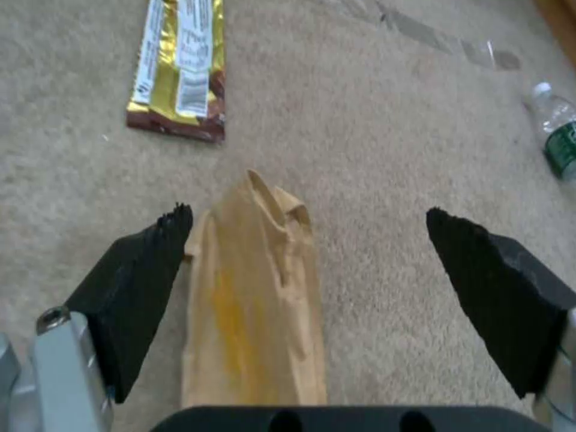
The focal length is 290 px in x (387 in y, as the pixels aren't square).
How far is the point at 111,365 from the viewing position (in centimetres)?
6.6

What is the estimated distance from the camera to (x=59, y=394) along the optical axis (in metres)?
0.053

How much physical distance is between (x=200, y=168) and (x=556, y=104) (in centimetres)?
73.9

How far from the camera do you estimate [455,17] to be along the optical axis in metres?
0.604

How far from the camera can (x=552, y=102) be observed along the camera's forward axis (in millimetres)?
608

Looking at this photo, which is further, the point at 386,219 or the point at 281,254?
the point at 386,219

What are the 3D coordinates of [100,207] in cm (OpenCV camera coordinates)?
(-13.7, -0.6, 21.1)

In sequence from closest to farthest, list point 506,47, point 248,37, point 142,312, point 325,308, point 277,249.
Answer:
point 142,312 < point 277,249 < point 325,308 < point 248,37 < point 506,47

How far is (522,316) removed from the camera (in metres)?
0.081

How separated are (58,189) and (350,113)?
293 millimetres

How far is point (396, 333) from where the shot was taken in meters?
0.269

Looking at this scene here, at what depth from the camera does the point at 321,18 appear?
1.331ft

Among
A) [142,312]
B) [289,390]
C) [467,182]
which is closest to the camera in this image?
[142,312]

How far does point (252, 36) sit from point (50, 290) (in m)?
0.270

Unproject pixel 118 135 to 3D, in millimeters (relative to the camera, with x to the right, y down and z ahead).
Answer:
(-138, -51, 236)

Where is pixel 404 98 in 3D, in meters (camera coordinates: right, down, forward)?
(0.165, -0.128, 0.414)

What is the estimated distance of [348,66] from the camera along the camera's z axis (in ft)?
1.278

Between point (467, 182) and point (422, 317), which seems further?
point (467, 182)

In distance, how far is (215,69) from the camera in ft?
0.929

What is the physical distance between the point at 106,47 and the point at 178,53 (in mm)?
61

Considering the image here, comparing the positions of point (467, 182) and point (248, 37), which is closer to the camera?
point (248, 37)

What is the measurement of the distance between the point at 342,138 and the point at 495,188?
0.261 meters

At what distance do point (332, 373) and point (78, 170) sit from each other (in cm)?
22.6
